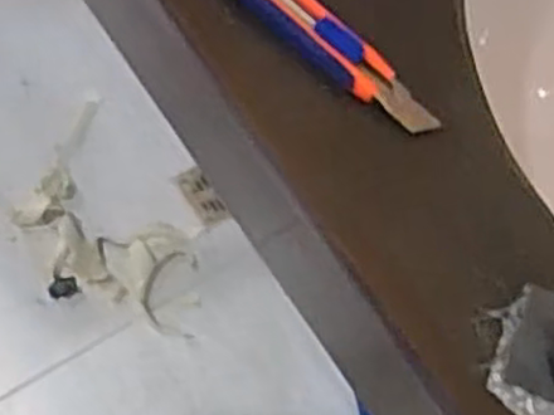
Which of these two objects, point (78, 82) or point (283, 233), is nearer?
point (283, 233)

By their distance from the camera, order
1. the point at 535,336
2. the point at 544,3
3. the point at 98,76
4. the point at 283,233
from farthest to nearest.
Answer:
1. the point at 98,76
2. the point at 544,3
3. the point at 283,233
4. the point at 535,336

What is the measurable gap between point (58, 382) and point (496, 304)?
907 mm

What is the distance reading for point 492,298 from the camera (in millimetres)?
520

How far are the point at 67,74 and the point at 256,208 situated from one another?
0.859 m

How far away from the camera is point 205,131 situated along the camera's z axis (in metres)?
0.733

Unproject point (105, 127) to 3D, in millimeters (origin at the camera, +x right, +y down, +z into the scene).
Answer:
(-280, -129, 1459)

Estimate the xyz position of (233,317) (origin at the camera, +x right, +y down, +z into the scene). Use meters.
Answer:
(-0.065, 0.165, 1.328)

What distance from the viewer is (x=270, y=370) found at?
4.300 feet

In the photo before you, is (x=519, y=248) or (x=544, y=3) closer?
(x=519, y=248)

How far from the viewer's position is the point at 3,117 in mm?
1449

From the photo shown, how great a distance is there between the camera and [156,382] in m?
1.292

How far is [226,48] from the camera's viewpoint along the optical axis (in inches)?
24.90

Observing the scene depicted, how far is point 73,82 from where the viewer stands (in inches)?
58.26

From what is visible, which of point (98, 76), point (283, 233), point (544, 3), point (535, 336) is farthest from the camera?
point (98, 76)

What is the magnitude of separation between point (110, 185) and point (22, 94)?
21.9 centimetres

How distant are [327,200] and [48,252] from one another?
844 mm

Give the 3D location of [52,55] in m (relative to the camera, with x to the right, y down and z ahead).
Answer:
(-0.372, -0.249, 1.492)

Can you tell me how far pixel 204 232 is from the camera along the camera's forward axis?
4.539 ft

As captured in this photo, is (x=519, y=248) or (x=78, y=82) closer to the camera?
(x=519, y=248)

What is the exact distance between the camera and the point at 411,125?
0.555 metres

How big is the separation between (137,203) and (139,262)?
0.320ft

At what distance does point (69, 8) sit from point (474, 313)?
116.5cm
